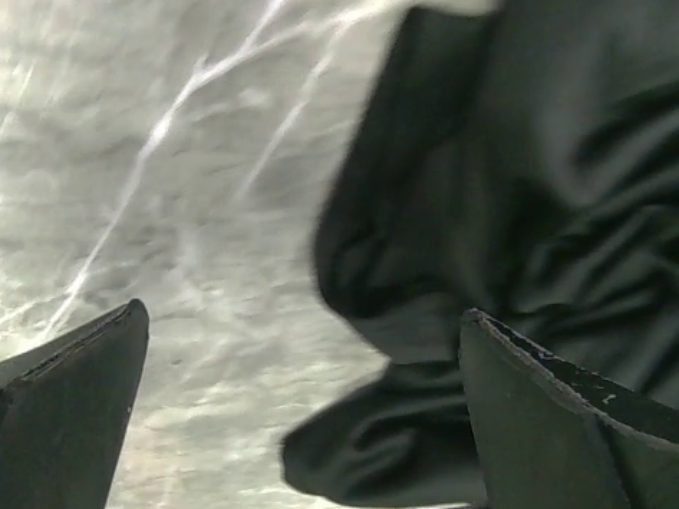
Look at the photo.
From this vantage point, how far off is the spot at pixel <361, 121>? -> 168 millimetres
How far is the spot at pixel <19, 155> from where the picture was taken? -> 140 millimetres
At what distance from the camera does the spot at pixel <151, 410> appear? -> 206 millimetres
